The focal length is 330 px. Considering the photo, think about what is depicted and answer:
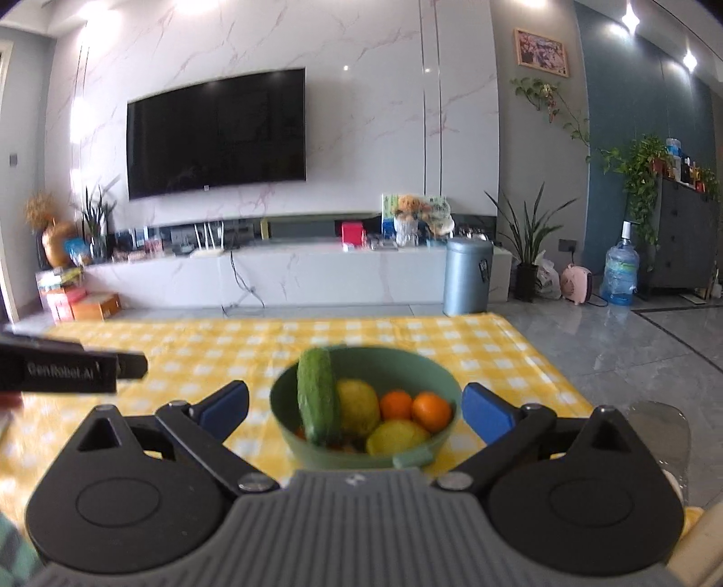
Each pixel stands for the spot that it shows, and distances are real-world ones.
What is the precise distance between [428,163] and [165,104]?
5.621ft

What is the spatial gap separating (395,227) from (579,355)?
1.245 metres

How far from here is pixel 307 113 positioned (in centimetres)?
178.0

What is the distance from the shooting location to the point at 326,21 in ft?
5.107

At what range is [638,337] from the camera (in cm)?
142.0

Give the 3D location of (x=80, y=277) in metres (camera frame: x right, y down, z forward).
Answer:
(-1.927, -0.189, 1.785)

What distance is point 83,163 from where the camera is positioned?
1743mm

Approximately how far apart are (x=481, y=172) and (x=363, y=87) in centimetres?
90.2

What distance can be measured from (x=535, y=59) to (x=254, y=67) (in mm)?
1887

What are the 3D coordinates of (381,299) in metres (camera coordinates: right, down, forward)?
(0.144, -0.028, 1.931)

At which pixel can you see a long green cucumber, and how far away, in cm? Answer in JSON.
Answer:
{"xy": [316, 398], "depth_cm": 29.1}

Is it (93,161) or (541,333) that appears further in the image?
(93,161)

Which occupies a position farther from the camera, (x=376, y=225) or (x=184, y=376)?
(x=376, y=225)

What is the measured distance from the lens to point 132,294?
1.877 m

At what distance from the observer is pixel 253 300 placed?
1.908 meters

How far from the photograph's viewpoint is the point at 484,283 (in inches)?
65.09

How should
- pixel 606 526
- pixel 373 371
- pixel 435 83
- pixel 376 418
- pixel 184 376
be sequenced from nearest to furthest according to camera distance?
1. pixel 606 526
2. pixel 376 418
3. pixel 373 371
4. pixel 184 376
5. pixel 435 83

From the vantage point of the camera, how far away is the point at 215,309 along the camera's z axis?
1.888 meters
